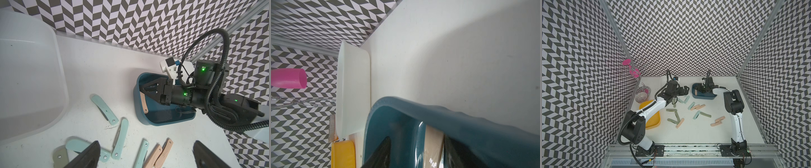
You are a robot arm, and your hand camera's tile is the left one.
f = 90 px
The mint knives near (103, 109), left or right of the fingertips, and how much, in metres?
0.108 to the left
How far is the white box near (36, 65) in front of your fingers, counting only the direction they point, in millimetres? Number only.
168
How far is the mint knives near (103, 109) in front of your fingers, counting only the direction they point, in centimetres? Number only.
14.9
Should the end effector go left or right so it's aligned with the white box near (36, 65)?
left
